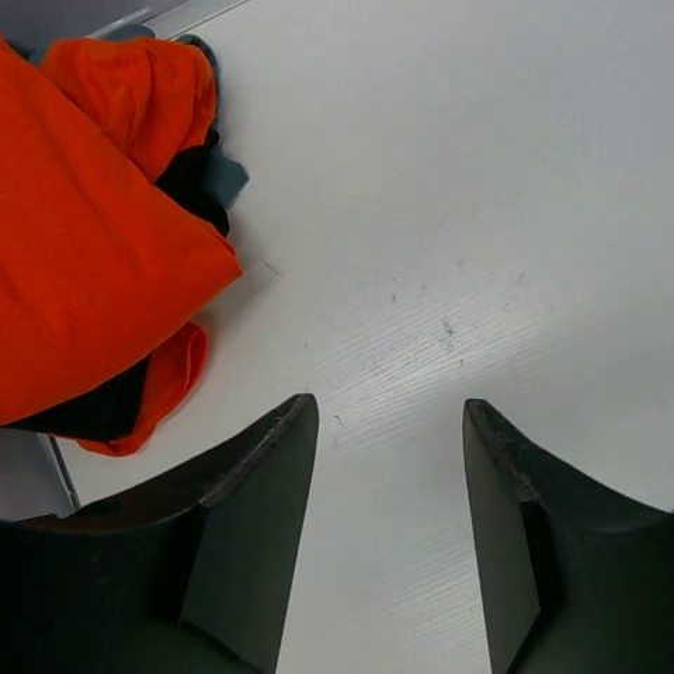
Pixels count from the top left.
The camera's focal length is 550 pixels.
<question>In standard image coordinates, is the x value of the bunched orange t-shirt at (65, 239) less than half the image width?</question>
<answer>Yes</answer>
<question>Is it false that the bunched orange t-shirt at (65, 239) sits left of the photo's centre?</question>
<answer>No</answer>
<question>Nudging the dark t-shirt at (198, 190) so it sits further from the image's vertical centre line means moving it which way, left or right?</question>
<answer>Left</answer>
